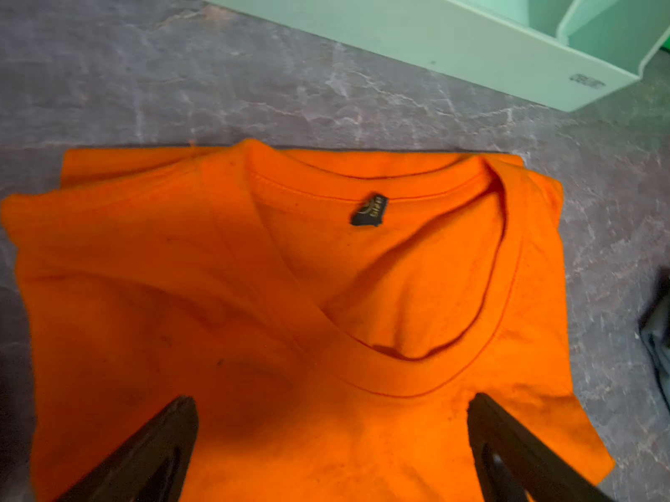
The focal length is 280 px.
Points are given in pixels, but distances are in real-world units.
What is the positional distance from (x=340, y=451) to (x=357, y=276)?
0.075 m

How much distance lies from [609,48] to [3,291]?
1.227 feet

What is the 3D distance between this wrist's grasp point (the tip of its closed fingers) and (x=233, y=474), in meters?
0.054

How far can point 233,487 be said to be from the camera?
0.366 ft

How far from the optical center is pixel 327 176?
0.466 ft

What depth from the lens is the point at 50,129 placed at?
0.112 meters

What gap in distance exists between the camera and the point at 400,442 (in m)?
0.140

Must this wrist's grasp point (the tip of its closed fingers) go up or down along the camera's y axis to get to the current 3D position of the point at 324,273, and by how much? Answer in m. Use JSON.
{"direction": "up", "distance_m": 0.039}

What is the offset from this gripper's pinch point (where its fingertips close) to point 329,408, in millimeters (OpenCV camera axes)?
(-1, 18, 34)

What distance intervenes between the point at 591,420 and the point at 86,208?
1.075 ft

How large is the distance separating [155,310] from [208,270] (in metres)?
0.023

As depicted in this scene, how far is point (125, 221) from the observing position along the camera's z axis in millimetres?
103

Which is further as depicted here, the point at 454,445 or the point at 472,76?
the point at 472,76

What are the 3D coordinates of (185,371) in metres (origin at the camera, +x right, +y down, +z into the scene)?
(-0.059, 0.045, 0.111)

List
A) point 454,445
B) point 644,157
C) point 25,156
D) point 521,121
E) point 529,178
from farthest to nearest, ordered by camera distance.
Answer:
1. point 644,157
2. point 521,121
3. point 529,178
4. point 454,445
5. point 25,156

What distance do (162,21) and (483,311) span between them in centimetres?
21.8

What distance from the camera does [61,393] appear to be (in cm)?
9.6

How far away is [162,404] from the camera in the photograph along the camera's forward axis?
108 millimetres

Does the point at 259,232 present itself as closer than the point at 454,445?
Yes

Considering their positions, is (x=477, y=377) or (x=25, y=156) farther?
(x=477, y=377)

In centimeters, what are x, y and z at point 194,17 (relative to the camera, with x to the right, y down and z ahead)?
(-6.8, -10.6, 13.4)

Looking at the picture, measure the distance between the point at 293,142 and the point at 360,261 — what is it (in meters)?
0.069

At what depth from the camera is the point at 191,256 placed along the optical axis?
0.371 feet

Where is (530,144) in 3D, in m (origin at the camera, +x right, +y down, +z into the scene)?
(0.146, -0.074, 0.212)

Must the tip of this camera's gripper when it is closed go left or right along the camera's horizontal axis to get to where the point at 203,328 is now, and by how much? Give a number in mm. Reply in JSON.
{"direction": "left", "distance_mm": 52}

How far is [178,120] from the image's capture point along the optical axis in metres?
0.129

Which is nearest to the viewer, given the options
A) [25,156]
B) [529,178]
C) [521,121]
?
[25,156]
